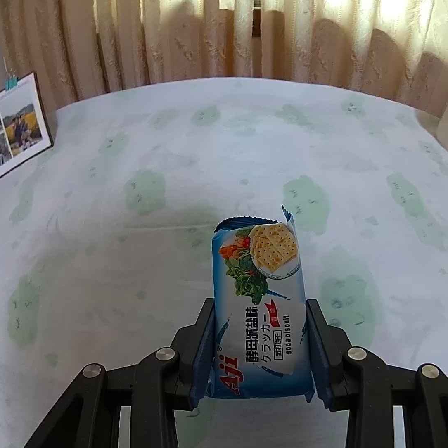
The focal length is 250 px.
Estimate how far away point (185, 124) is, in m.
0.307
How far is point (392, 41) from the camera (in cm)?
60.9
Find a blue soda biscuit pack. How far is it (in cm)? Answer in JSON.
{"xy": [261, 342], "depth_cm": 9.4}
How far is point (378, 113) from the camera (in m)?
0.375
